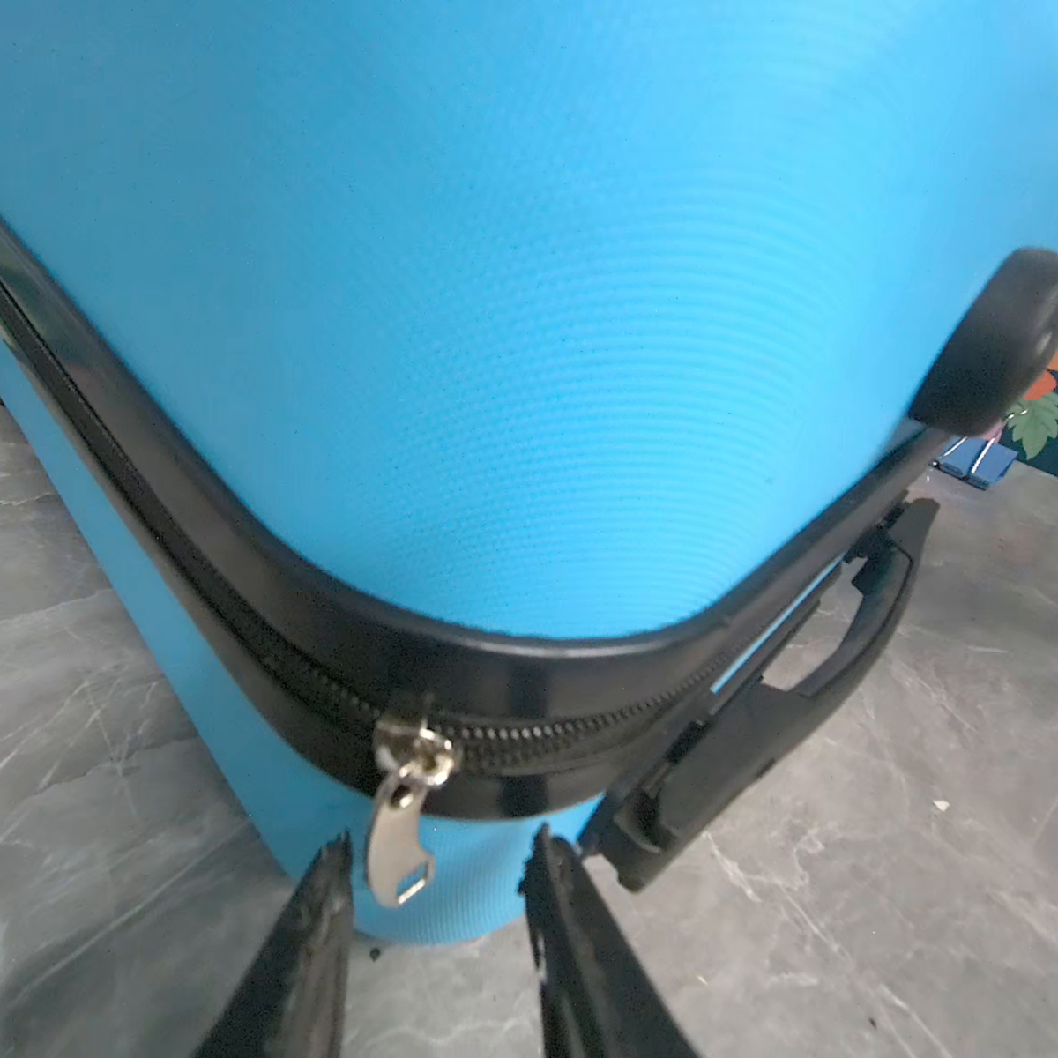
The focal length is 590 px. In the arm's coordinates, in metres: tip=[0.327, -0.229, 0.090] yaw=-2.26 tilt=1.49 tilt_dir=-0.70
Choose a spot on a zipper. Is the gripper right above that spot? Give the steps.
Zipper: pixel (551, 733)
Spot straight below the gripper: (444, 877)
Error right in the image ≈ 0.014 m
Error up in the image ≈ 0.009 m
Image right, in the arm's axes = (cos(yaw), sin(yaw)) = (cos(-2.26), sin(-2.26)) = (-0.636, -0.772)
Image up, in the arm's axes = (-sin(yaw), cos(yaw)) = (0.772, -0.636)
Move = error right × image right + error up × image up = 0.014 × (-0.636, -0.772) + 0.009 × (0.772, -0.636) = (-0.002, -0.017) m
New position = tip + move = (0.327, -0.229) + (-0.002, -0.017) = (0.325, -0.246) m
Length of the move = √((-0.002)² + (-0.017)²) = 0.017 m
Lined up (within 0.02 m)? 0.017 < 0.02, so yes
